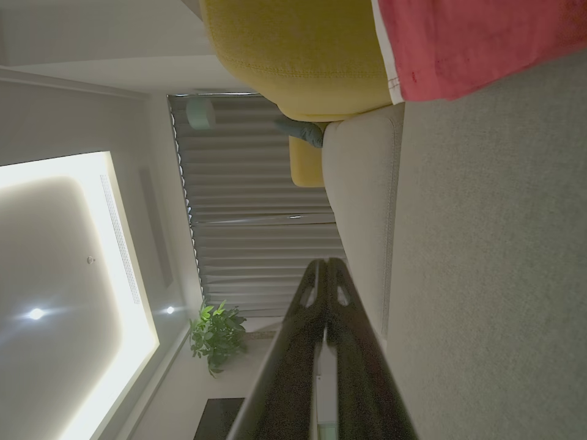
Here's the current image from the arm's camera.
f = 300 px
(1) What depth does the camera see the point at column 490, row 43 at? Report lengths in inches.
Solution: 5.0 in.
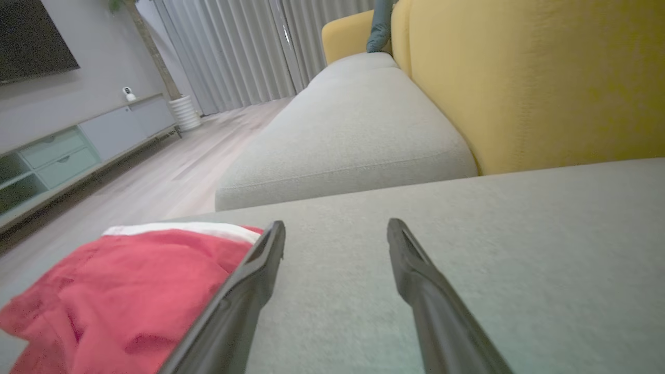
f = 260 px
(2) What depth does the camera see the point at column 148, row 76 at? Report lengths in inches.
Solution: 110.5 in.
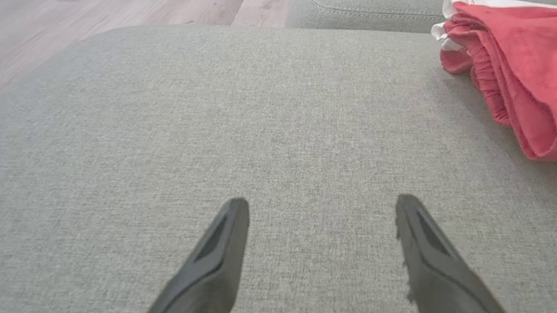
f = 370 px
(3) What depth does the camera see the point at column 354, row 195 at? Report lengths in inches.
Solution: 7.5 in.
